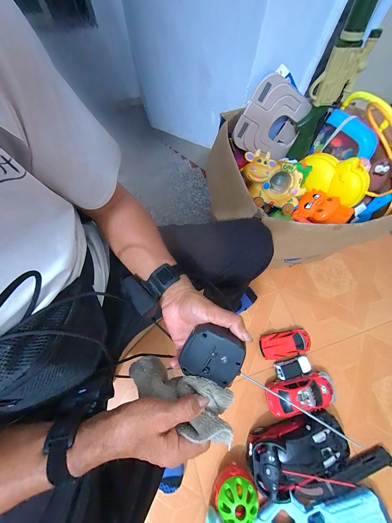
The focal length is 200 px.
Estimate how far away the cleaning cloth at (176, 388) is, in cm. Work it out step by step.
Edge pixels: (131, 364), (229, 448)
True size ≈ 18.6 cm
Apparent size = √((229 − 131)² + (448 − 364)²) = 129 px
Distance from the camera = focal length × true size / apparent size = 200 × 18.6 / 129 = 28.8 cm
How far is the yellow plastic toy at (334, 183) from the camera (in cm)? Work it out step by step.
Edge pixels: (302, 184), (369, 184)
True size ≈ 21.4 cm
Apparent size = 369 − 302 = 67 px
Distance from the camera = focal length × true size / apparent size = 200 × 21.4 / 67 = 63.9 cm
